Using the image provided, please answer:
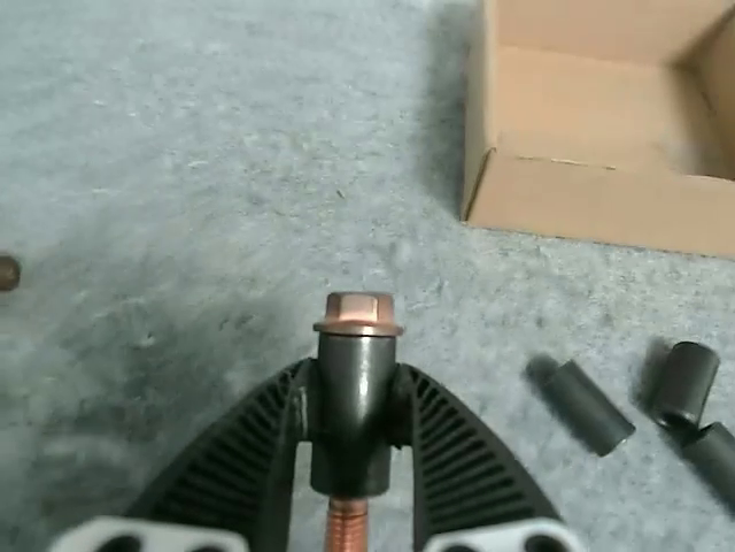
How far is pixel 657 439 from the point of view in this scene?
20.3cm

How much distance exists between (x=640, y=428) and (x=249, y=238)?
184mm

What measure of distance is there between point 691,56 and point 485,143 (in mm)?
185

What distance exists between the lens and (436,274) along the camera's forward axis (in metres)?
0.237

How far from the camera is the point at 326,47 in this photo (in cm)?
32.2

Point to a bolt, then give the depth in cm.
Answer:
(358, 314), 12.4 cm

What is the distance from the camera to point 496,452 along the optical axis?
94mm

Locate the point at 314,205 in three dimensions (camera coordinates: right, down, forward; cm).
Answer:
(-3.3, -3.5, 25.4)

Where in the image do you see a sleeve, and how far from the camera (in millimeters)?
(350, 403), 119 millimeters

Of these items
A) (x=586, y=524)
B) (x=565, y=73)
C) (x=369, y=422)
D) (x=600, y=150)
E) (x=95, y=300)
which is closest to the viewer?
(x=369, y=422)

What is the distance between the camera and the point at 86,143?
267 millimetres

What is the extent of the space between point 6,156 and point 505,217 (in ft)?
0.816

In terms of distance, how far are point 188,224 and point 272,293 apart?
0.056 m

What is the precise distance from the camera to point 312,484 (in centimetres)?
12.1

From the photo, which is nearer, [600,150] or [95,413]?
[95,413]

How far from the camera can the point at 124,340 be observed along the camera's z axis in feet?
0.694

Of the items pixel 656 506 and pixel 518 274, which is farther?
pixel 518 274

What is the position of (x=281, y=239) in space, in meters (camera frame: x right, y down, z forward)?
(-0.046, -0.017, 0.242)

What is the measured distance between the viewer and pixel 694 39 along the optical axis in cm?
30.0
